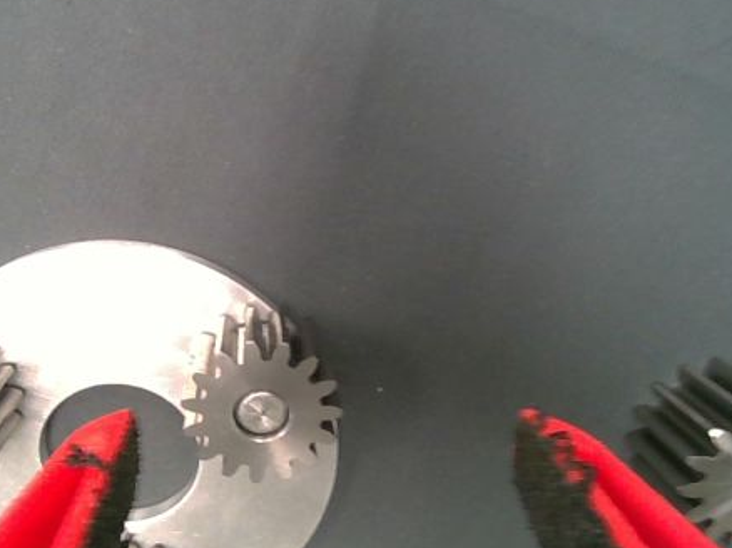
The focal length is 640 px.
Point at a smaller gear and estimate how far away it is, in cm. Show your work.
Location: (261, 410)
Opposite edges: (209, 352), (305, 462)
Size in the image = √((305 − 209)² + (462 − 352)²) = 146 px
Real size ≈ 4.0 cm
Distance = focal length × real size / size in the image = 640 × 4.0 / 146 = 17.5 cm
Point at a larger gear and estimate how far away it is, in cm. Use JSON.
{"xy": [731, 455], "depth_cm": 17.6}
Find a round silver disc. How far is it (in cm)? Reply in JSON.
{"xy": [129, 286], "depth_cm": 19.4}
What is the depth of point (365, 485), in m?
0.223
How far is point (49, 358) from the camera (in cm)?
19.9
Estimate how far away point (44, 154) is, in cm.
19.0
